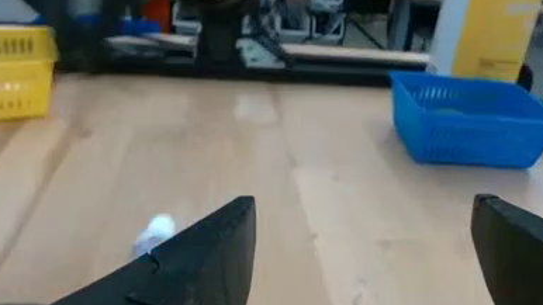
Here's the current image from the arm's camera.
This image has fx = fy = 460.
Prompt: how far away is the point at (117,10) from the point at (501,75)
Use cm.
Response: Estimated: 41.9 cm.

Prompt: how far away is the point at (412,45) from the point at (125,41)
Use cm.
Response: Estimated: 198.6 cm.

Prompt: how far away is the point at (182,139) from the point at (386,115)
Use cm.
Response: Estimated: 23.6 cm.

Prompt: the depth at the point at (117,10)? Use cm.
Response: 27.7 cm, roughly.

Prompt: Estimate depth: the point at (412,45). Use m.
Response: 2.332 m.

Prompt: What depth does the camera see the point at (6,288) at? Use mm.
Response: 268 mm.

